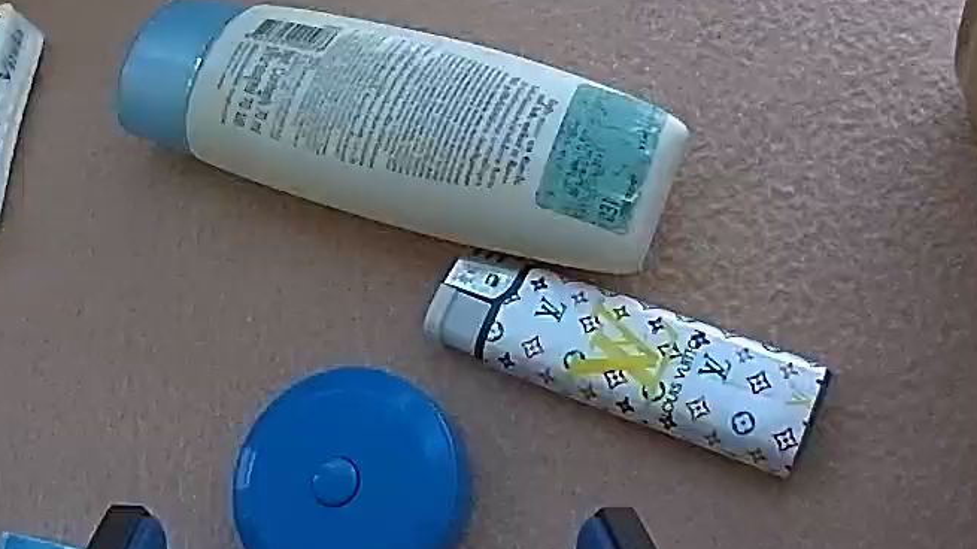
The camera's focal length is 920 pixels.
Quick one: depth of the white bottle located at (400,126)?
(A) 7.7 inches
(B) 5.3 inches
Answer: A
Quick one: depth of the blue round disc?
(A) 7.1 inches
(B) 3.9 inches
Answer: A
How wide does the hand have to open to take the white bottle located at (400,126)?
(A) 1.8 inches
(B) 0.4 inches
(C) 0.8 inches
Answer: A
